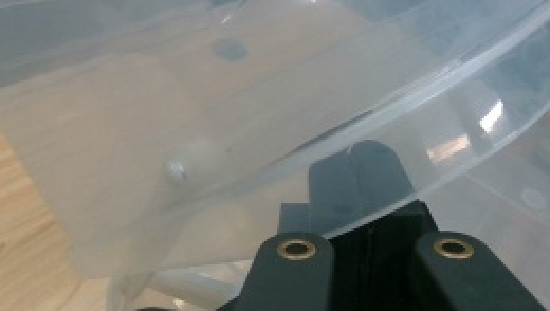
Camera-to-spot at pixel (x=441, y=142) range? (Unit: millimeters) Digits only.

93

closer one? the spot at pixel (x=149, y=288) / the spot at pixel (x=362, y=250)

spot at pixel (x=362, y=250)

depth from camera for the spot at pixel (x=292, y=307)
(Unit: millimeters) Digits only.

63

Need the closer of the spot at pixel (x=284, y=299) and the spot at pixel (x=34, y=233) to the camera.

spot at pixel (x=284, y=299)

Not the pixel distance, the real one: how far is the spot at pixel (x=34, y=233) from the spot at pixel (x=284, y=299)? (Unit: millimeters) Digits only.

324

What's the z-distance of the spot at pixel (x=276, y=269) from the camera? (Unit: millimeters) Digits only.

73

